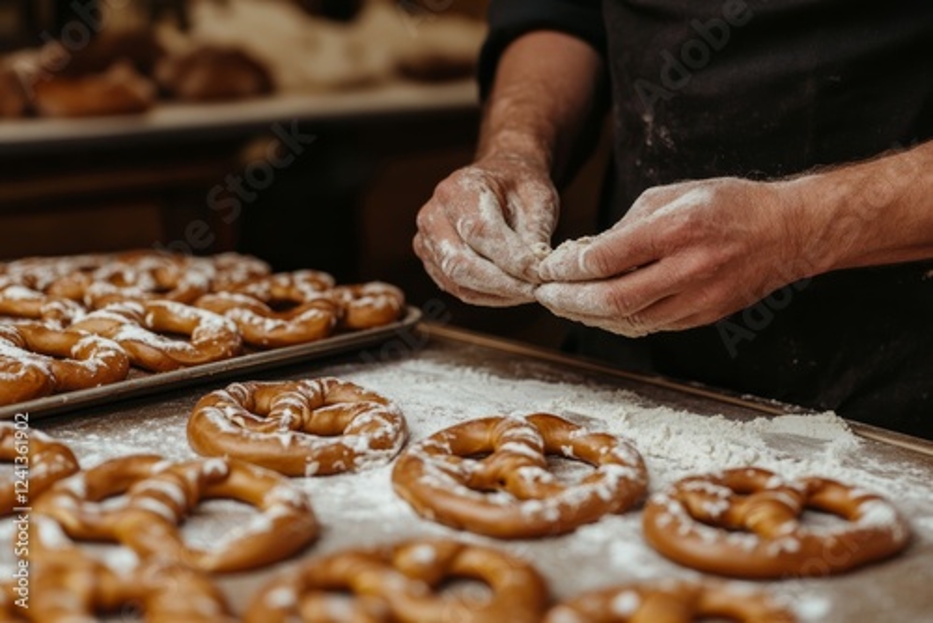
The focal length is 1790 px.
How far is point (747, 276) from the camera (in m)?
0.970
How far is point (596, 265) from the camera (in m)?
0.963
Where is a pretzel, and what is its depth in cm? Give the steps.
Position in the image: (176, 500)
Edges: (41, 497), (314, 523)
Apparent size = √((314 − 41)² + (523 − 497)²) = 274 px
Actual size ≈ 13.0 cm
Depth = focal length × actual size ÷ apparent size = 1790 × 13.0 ÷ 274 = 84.9 cm
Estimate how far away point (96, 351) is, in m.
1.046
